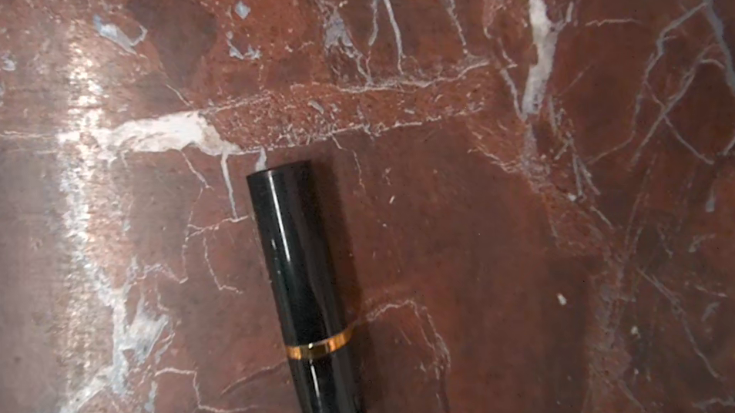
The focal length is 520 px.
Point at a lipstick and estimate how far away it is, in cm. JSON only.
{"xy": [307, 312], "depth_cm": 14.3}
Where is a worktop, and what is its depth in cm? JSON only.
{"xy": [652, 95], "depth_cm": 16.7}
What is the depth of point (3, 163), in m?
0.158
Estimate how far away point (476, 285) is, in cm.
16.5
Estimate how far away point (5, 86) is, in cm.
15.8
